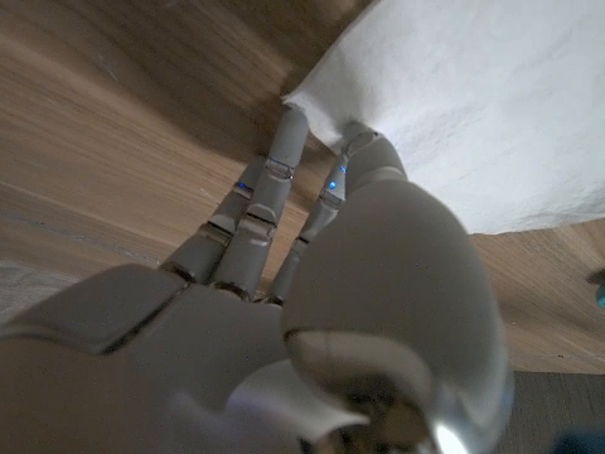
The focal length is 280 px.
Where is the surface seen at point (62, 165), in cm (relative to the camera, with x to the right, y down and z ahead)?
(-13.8, -3.2, 17.0)

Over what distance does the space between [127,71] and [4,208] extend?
0.18 metres

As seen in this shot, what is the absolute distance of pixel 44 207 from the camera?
20.9 centimetres

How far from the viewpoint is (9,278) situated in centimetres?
33.2

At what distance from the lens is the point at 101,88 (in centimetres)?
12.7

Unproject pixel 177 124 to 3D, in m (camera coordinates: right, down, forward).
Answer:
(-0.058, -0.044, 0.136)

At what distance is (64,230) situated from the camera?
232mm

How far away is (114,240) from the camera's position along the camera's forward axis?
0.775 ft

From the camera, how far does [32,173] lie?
179 millimetres

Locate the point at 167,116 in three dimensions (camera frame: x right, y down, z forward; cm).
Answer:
(-6.2, -4.7, 13.3)

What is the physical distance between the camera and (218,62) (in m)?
0.11

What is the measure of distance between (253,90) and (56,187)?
157mm

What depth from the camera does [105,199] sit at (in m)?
0.19

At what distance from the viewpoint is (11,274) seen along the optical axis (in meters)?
0.32
